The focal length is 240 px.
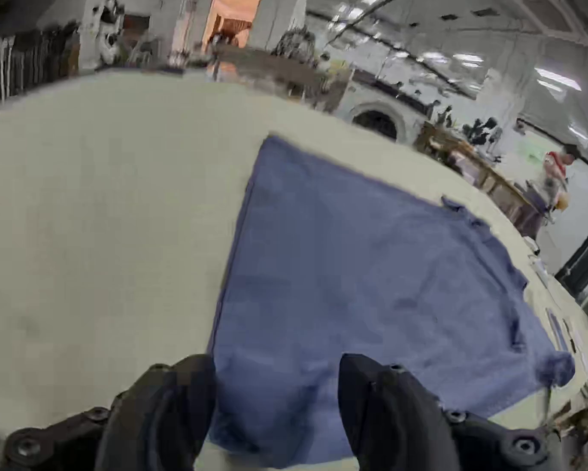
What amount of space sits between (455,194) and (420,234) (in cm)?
60.1

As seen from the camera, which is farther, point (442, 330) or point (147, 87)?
point (147, 87)

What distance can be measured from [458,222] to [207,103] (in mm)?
641

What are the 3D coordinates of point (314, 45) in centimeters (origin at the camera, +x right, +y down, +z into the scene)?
(16.9, -131.9, 137.2)

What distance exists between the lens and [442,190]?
2.411ft

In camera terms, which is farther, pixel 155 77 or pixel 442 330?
pixel 155 77

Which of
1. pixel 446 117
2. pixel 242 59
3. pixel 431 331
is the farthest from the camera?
pixel 446 117

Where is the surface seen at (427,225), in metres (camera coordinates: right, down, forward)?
(0.239, -0.019, 0.397)

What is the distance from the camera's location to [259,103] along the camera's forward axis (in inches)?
27.23

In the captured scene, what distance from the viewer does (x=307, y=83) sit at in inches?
57.73

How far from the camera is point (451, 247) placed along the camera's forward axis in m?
0.386

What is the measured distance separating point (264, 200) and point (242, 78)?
6.439 feet

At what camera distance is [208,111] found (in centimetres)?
47.0

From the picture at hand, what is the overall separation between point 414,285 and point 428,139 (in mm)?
1735

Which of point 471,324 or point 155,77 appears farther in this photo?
point 155,77

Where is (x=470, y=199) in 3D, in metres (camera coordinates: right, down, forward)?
(0.779, -0.167, 0.897)

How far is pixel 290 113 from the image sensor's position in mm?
715

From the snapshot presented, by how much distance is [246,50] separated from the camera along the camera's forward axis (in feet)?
4.030

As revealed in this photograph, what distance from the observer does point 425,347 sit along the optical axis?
216mm

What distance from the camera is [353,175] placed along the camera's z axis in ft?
1.314

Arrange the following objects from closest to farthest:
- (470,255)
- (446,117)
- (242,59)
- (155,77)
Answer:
1. (470,255)
2. (155,77)
3. (242,59)
4. (446,117)

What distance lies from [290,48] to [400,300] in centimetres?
172.5

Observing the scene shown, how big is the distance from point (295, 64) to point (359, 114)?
20.68 inches
